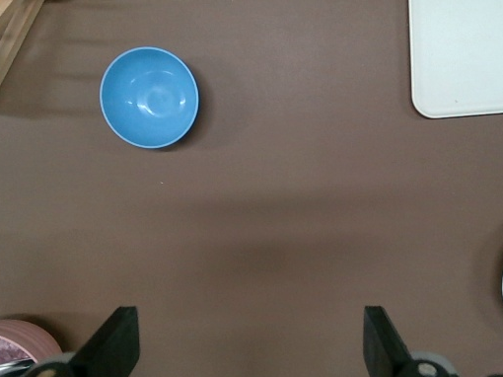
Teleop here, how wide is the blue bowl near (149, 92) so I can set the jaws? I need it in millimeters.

I'd say 134 mm.

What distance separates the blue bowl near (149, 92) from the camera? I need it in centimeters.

55.3 cm from the camera.

